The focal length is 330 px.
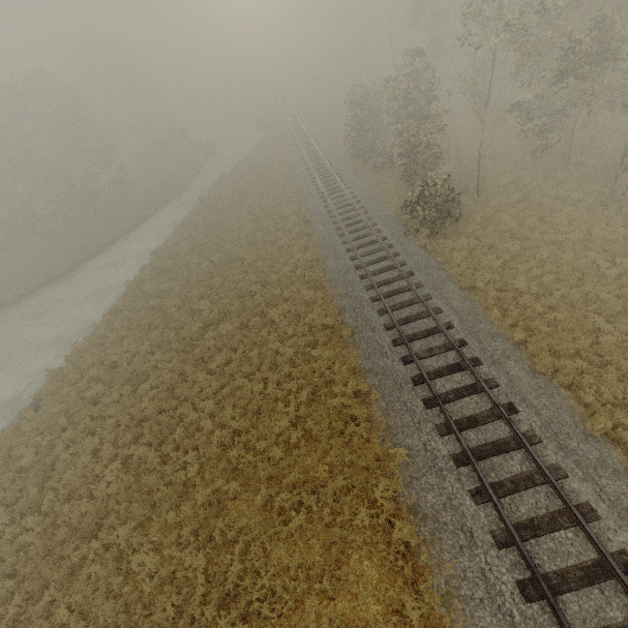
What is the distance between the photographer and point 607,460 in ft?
28.7

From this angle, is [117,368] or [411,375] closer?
[411,375]

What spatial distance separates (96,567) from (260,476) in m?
5.51

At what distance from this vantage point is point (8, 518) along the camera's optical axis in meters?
12.7

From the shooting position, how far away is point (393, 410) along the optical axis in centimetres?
1145

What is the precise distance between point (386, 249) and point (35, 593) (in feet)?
62.5

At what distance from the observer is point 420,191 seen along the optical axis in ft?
57.5

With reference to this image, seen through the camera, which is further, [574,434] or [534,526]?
[574,434]

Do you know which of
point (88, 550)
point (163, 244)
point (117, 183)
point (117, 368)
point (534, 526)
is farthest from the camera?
point (117, 183)

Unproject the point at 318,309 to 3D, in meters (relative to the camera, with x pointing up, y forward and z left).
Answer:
(0.21, 16.45, -0.21)

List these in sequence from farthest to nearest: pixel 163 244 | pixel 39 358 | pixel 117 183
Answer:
pixel 117 183 → pixel 163 244 → pixel 39 358

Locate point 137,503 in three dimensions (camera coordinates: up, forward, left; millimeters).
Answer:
(-6714, 11837, 6276)

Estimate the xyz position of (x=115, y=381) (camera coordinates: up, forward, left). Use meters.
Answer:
(-3.48, 17.25, 10.30)

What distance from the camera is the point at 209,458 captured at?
12.6m

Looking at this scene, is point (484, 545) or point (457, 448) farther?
point (457, 448)

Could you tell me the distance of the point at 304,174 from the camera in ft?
104

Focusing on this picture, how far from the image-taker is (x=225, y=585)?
9.53 m

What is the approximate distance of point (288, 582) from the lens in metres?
9.16
